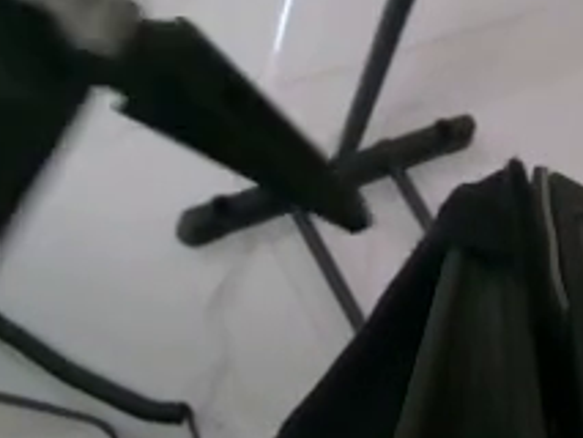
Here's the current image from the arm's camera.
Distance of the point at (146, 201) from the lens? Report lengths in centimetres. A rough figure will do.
105

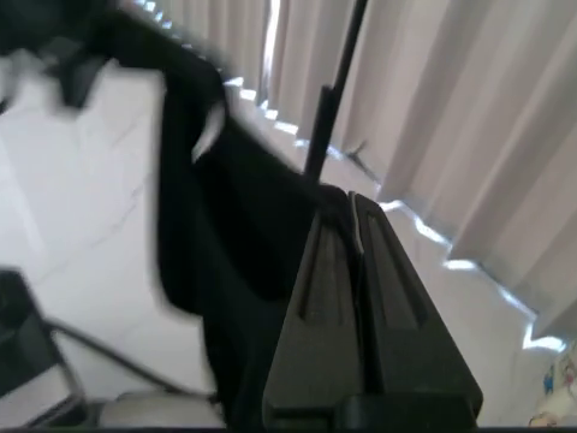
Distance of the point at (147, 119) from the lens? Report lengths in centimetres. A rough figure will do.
184

